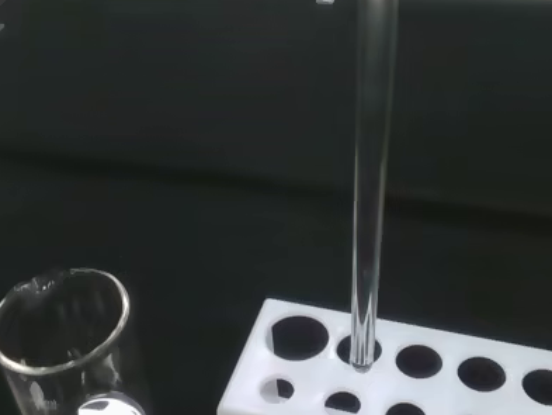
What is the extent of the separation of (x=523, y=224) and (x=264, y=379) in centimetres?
26.6

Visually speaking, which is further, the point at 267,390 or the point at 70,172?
the point at 70,172

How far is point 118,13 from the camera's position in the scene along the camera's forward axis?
86.1 cm

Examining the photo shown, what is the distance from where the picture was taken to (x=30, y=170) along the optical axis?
672 mm

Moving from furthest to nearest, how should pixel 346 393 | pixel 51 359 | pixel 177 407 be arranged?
pixel 177 407
pixel 51 359
pixel 346 393

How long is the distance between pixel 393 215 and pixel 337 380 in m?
0.227

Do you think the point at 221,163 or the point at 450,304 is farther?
the point at 221,163

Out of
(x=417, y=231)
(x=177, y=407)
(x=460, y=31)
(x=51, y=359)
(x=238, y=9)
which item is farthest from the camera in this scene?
(x=238, y=9)

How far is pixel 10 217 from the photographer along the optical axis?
0.632 meters

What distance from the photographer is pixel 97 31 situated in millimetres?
835

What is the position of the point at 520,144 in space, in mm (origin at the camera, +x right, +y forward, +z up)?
(188, 658, 49)

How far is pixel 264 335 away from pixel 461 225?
0.729 feet

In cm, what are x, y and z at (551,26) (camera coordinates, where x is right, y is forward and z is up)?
(25.4, 78.8, 16.8)

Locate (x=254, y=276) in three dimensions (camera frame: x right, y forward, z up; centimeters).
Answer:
(-1.4, 56.8, -4.6)

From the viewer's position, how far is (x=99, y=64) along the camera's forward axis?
78.9 centimetres

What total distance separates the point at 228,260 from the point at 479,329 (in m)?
0.171

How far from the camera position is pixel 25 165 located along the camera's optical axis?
679mm

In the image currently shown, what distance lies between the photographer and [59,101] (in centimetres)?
74.4

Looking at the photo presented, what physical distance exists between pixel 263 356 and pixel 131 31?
502 mm

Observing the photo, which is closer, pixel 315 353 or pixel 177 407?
pixel 315 353

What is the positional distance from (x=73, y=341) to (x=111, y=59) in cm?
38.9

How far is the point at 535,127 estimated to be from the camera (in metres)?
0.672

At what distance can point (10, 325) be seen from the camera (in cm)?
43.6
